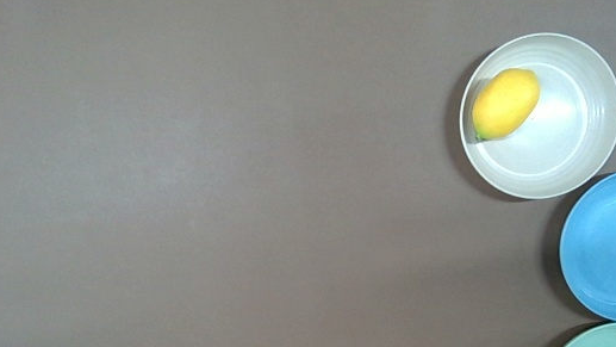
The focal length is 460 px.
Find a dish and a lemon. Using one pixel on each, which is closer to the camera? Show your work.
Dish: pixel (553, 154), depth ≈ 58.1 cm
Lemon: pixel (508, 98), depth ≈ 52.2 cm
Comparison: 52.2 < 58.1
Answer: lemon
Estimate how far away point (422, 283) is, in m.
0.613
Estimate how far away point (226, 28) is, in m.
0.573
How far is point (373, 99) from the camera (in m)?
0.583
